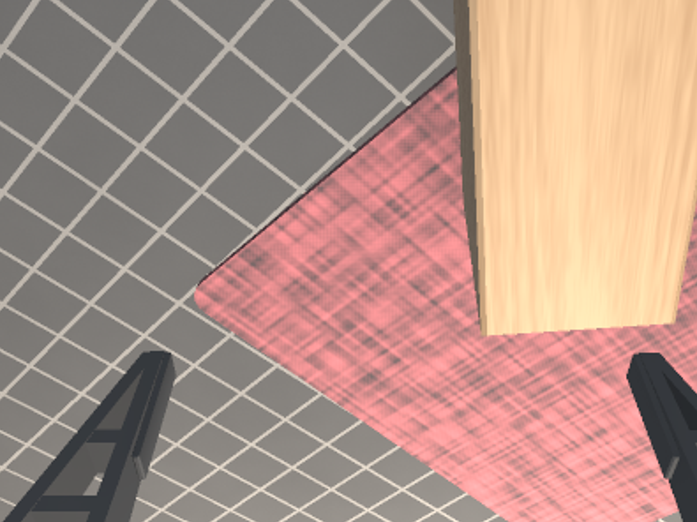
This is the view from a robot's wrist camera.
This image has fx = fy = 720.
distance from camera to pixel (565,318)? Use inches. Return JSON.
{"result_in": 6.9}
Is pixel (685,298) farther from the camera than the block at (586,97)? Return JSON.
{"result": true}
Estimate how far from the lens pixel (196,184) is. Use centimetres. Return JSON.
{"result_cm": 23.6}
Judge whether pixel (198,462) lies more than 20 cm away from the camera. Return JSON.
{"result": true}
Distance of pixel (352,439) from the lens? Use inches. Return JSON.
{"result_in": 12.3}
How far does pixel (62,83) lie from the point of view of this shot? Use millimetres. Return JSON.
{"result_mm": 217}
